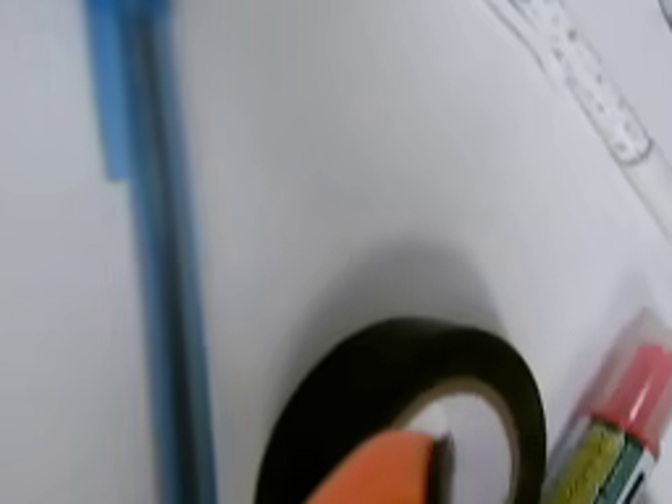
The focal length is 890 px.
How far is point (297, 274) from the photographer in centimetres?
16.4

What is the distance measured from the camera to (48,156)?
0.136m

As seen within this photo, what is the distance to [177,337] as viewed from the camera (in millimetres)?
145

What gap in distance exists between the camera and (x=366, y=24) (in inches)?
6.68

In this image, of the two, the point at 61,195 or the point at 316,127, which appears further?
the point at 316,127

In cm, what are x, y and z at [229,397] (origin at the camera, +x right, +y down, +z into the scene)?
(-1.7, 2.4, 15.8)

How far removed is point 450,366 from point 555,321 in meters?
0.055

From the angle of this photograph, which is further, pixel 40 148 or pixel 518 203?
pixel 518 203

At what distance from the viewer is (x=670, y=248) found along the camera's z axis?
0.809 ft

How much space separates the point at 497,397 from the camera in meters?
0.178

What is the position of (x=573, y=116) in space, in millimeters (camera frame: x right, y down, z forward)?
(57, -33, 212)

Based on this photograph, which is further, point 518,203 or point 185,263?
point 518,203

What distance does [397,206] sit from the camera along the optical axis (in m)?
0.178

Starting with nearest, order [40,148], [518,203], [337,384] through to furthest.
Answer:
[40,148] → [337,384] → [518,203]

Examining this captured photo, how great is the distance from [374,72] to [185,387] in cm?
6.7

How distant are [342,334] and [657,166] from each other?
10.5 centimetres

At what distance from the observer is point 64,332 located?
139 mm

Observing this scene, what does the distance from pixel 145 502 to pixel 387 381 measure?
1.66 inches

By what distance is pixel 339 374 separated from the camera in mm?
166

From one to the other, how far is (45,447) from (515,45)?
12.2 centimetres

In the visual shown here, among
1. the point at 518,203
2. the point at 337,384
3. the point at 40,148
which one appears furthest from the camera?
the point at 518,203

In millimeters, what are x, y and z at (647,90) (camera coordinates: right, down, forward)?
(83, -44, 232)
